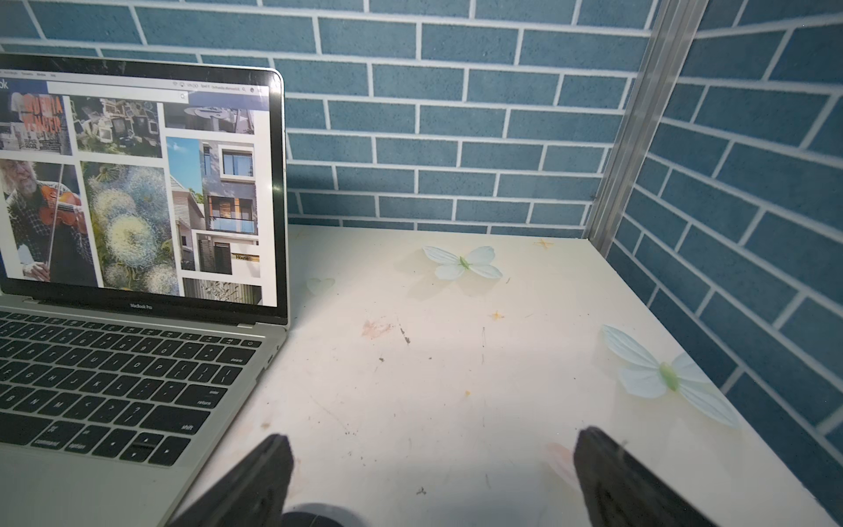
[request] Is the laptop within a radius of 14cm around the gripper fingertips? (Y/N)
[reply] N
